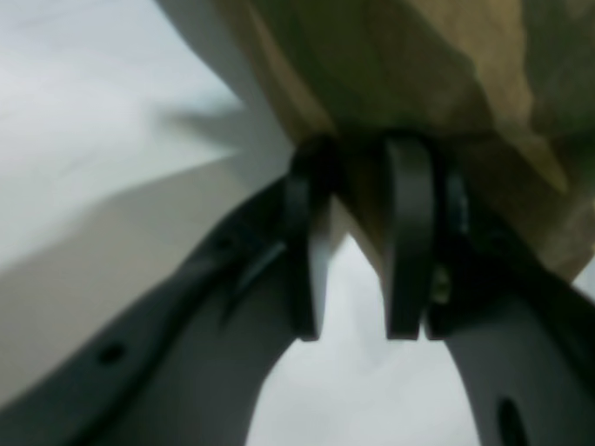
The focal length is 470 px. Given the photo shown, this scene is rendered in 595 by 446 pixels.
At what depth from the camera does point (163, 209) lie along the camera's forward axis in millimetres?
118

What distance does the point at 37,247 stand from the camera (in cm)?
11.3

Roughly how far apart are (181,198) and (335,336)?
5.5 cm

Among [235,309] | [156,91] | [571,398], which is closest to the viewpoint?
[571,398]

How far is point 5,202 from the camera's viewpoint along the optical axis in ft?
0.361

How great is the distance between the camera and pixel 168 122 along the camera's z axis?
11.3cm

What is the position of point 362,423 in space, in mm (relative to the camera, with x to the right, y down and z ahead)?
(20, 59, 142)

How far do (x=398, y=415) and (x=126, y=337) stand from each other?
10.3cm

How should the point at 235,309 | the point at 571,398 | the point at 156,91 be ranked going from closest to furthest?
the point at 571,398, the point at 235,309, the point at 156,91

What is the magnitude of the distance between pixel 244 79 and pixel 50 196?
49 millimetres

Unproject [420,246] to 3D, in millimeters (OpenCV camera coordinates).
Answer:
(23, 4, 84)

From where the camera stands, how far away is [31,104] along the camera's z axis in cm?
10.7

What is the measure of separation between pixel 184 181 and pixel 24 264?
3.8 cm

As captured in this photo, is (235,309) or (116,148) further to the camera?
(116,148)

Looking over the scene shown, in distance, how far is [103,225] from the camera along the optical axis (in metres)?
0.115

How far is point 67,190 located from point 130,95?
0.025 m

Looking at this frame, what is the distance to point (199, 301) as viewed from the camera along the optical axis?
0.073m

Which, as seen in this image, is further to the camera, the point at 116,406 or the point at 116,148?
the point at 116,148

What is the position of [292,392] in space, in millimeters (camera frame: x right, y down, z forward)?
(-1, 46, 134)

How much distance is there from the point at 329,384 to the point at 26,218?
8.5 cm

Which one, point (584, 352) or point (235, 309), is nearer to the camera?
point (584, 352)

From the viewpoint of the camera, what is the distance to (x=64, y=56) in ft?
0.348

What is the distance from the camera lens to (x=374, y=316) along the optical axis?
0.136 meters
